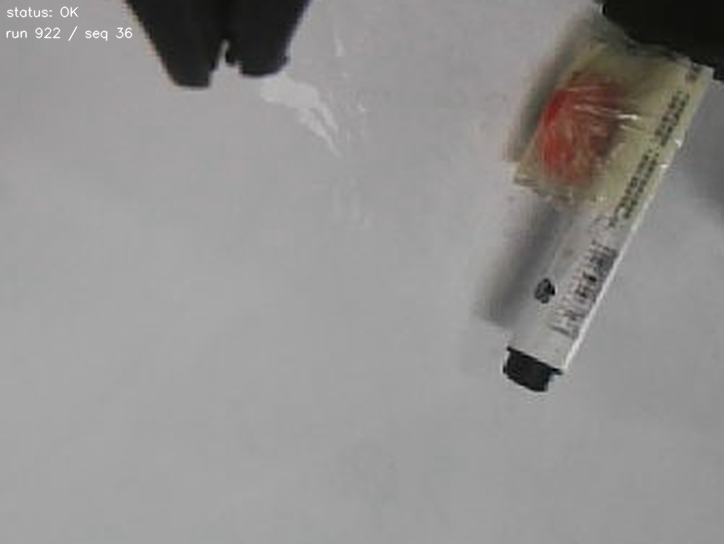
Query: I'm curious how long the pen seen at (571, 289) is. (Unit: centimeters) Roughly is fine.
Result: 10 cm
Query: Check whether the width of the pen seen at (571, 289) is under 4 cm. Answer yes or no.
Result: yes
